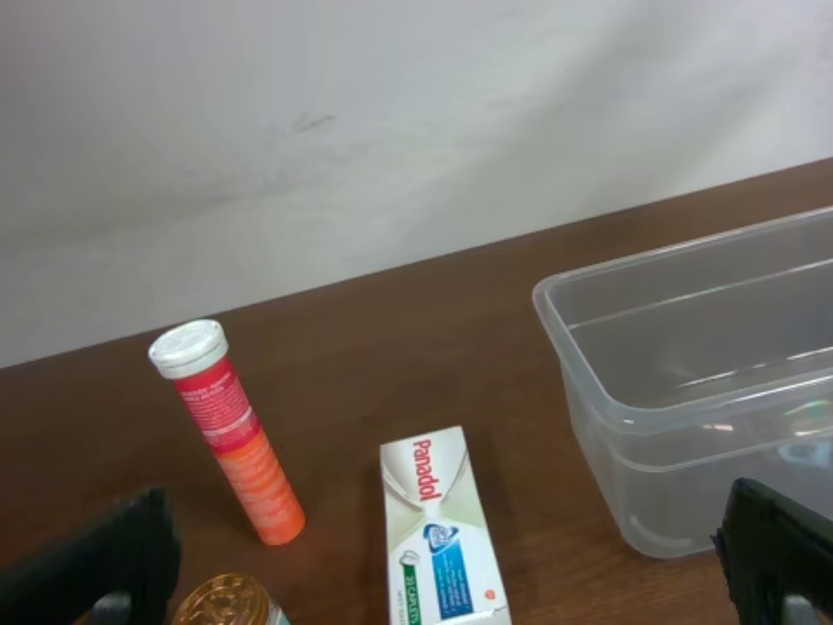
If the gripper were to line up with the small gold-capped jar, would it shift left or right?
Answer:
Left.
Quick one: is the white cap leftward of the tool tip?
Answer:
Yep.
Is the white Panadol box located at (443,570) less than 0.42 m from where the fingers end?
Answer:
Yep.
Question for the scene: gripper goes 0.039 m ahead in its facing direction — is the small gold-capped jar still beyond it?
Answer:
Yep.
What's the depth of the white cap in this frame in m? Round it.
Answer:
0.25 m.
